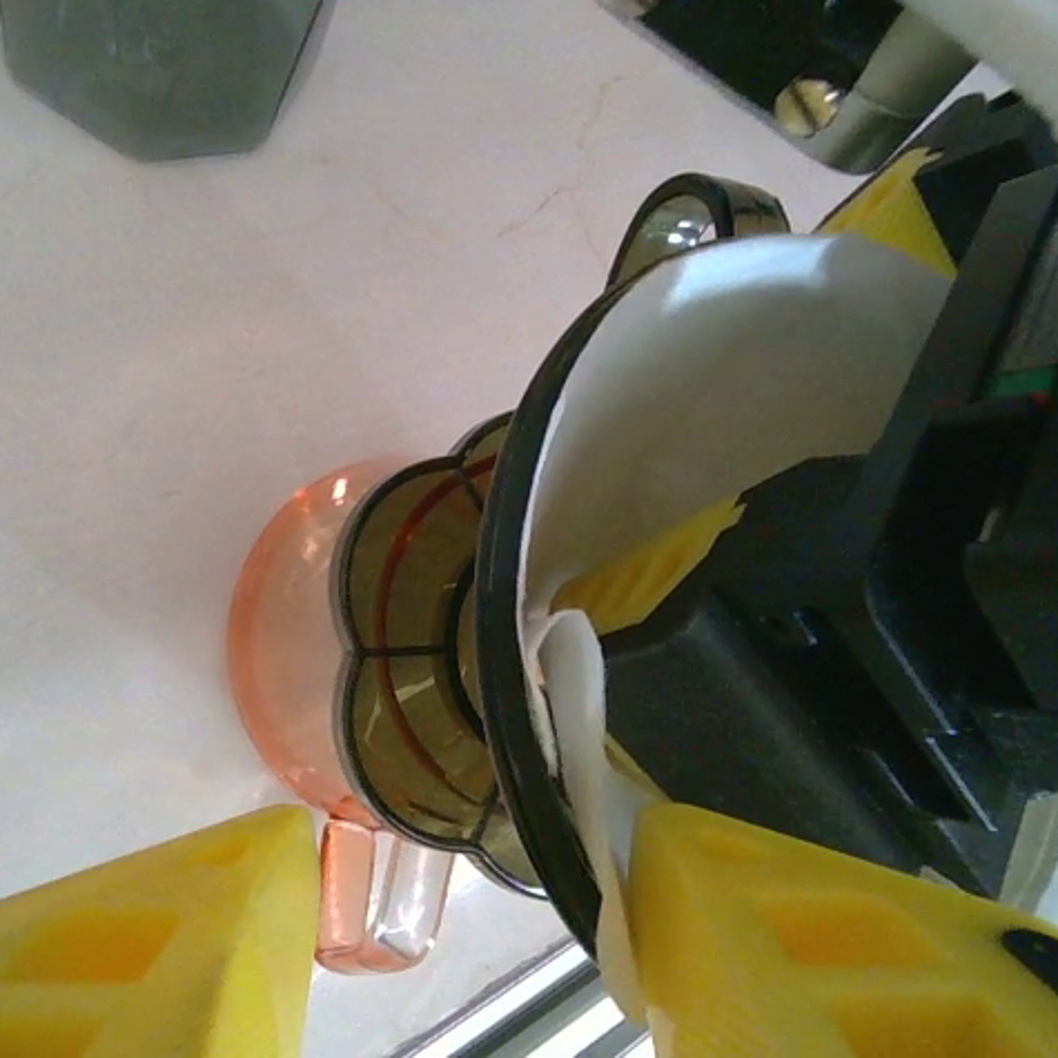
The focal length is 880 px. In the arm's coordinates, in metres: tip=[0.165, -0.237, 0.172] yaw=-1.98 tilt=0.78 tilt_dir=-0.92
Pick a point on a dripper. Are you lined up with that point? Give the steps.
Dripper: pixel (417, 669)
Spot straight below the gripper: (474, 848)
Gap right in the picture ≈ 0.019 m (measured parallel to the ground, though from here the point appears left of the landing spot)
Gap up in the picture ≈ 0.021 m
Picture right, in the arm's axes = (cos(yaw), sin(yaw)) = (cos(-1.98), sin(-1.98)) = (-0.398, -0.917)
Picture up, in the arm's axes = (-sin(yaw), cos(yaw)) = (0.917, -0.398)
Move = gap right * picture right + gap up * picture up = 0.019 * (-0.398, -0.917) + 0.021 * (0.917, -0.398) = (0.012, -0.026) m
Target = tip + move = (0.165, -0.237) + (0.012, -0.026) = (0.177, -0.263) m
Length of the move = sqrt(0.012^2 + (-0.026)^2) = 0.029 m
Lined up (within 0.02 m)? 0.029 >= 0.02, so no
